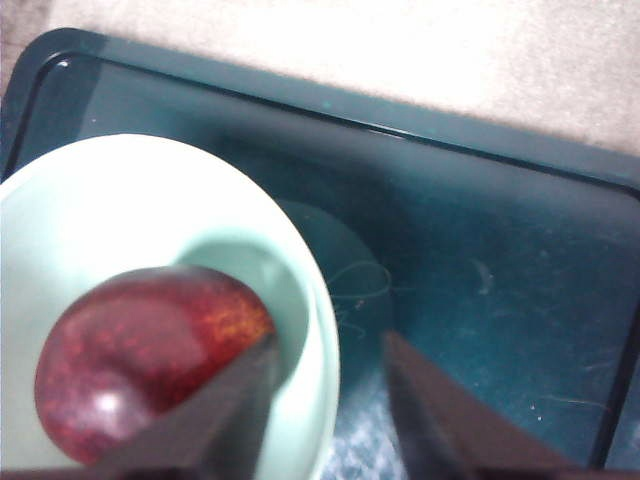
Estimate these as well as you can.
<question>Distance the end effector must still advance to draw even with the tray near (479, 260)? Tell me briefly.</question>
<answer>Approx. 3.3 cm.</answer>
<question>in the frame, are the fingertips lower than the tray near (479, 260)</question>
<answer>Yes.</answer>
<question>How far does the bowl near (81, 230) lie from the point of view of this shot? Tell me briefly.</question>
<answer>Looks like 14.4 cm.</answer>
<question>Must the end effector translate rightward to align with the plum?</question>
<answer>No</answer>
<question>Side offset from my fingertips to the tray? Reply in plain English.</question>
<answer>4.9 cm to the right to line up with the tray.</answer>
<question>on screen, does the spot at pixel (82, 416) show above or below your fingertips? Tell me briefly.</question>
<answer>The spot at pixel (82, 416) appears below the fingertips in the picture.</answer>
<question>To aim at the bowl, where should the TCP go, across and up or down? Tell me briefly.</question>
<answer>Move 7.9 cm to the left and 2.2 cm up.</answer>
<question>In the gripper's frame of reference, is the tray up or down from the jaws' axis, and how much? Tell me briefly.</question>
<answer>Approximately 1.1 cm up.</answer>
